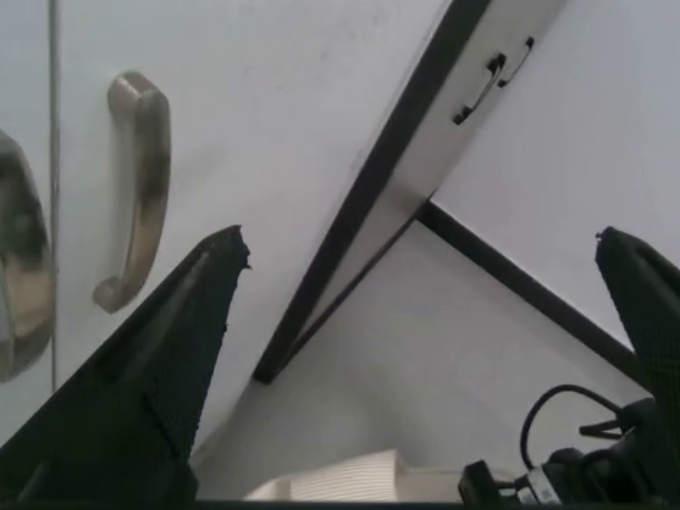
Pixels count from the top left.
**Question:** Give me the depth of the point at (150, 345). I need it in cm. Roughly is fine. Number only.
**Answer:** 9

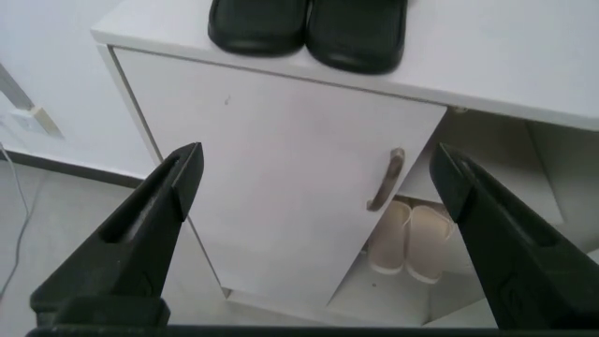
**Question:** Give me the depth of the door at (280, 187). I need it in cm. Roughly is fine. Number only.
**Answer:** 34

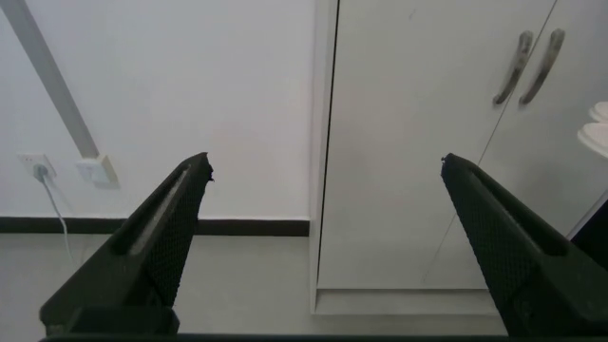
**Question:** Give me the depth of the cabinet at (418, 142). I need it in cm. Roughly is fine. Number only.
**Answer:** 39

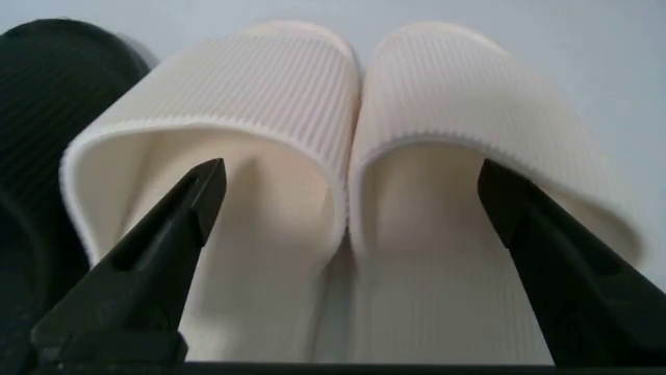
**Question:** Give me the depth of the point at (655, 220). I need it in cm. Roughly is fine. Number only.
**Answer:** 17

